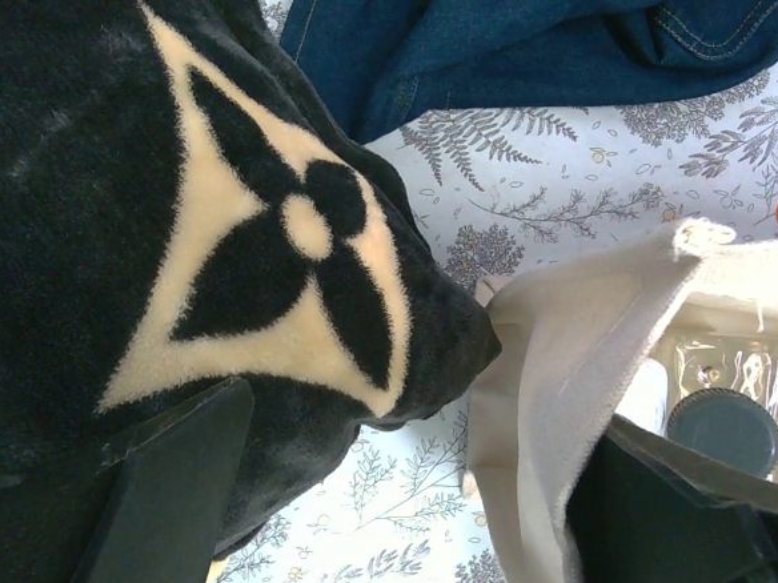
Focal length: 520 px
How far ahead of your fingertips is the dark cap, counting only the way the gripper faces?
The dark cap: 0.7cm.
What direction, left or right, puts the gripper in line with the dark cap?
From what I can see, right.
